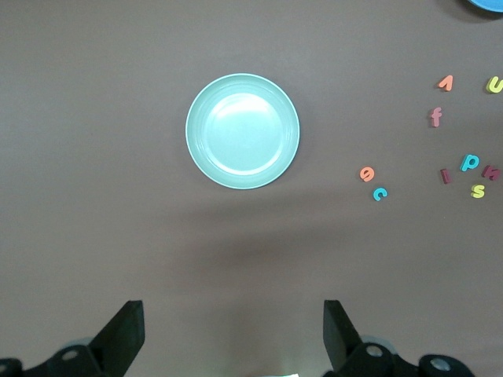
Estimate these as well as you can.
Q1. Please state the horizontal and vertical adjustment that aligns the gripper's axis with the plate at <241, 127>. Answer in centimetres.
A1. 1.2 left / 14.3 up

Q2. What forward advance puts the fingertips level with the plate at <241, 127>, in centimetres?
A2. 39.2

